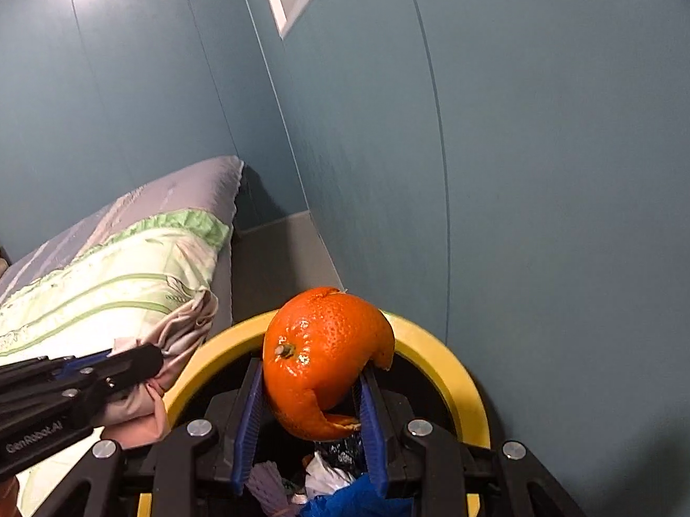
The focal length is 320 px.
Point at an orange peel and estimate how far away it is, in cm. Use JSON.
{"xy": [321, 357], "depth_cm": 10.2}
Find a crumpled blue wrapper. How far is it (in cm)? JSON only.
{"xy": [353, 515], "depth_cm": 29.0}
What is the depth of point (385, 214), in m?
0.393
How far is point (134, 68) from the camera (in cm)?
115.6
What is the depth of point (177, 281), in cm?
54.2
